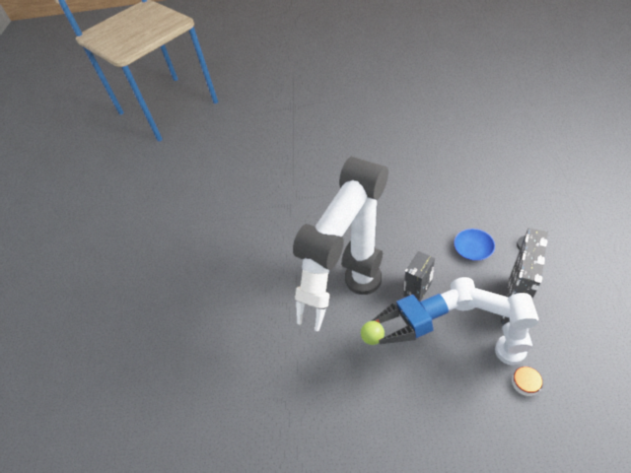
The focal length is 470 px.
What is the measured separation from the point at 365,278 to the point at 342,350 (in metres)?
0.268

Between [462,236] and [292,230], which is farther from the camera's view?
[292,230]

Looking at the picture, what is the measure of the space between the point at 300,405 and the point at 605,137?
1754 millimetres

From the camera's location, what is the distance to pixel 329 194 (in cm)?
207.2

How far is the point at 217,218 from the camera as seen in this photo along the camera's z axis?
6.766ft

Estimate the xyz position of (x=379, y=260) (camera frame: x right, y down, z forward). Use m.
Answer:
(0.224, 0.085, 1.667)

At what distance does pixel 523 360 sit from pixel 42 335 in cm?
172.3

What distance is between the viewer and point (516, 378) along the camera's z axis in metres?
1.459

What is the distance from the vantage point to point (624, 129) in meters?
2.110

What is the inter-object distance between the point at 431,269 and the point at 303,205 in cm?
66.5

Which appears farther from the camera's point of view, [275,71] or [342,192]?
[275,71]

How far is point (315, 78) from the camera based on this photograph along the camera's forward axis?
262.4 centimetres

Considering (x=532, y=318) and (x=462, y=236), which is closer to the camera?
(x=532, y=318)

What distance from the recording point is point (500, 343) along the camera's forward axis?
1.534 m

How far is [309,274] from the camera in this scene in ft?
4.443

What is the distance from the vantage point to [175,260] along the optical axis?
6.378ft

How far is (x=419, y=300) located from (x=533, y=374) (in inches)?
16.74

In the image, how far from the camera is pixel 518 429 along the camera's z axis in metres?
1.403

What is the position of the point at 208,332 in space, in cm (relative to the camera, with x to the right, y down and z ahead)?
(-38.9, 35.0, 172.1)

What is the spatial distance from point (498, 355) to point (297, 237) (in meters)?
0.769

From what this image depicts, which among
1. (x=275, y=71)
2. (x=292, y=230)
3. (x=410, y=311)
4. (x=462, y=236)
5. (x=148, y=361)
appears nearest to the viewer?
(x=410, y=311)

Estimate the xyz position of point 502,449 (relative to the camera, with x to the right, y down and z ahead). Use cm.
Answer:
(54.3, 62.0, 137.4)

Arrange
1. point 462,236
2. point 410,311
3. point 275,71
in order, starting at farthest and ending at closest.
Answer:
point 275,71 > point 462,236 > point 410,311
